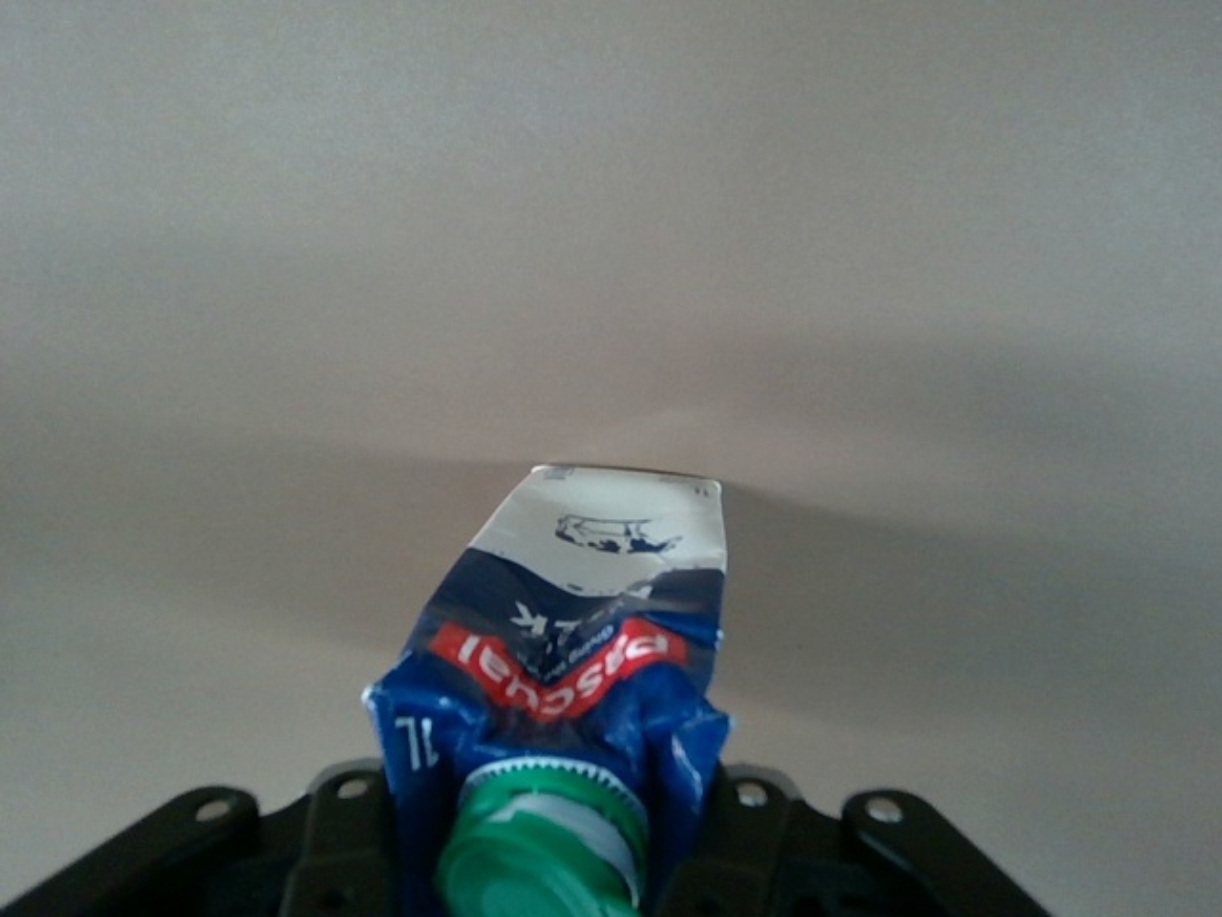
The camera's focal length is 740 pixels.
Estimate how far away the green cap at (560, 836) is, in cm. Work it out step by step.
Physical size ~ 3.5 cm
Endpoints: (449, 836), (644, 836)
Size in pixels = 644 - 449 = 195 px
Distance = focal length * physical size / size in pixels = 740 * 3.5 / 195 = 13.3 cm
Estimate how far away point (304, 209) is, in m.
0.273
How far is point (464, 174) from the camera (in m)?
0.264
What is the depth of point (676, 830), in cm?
13.7
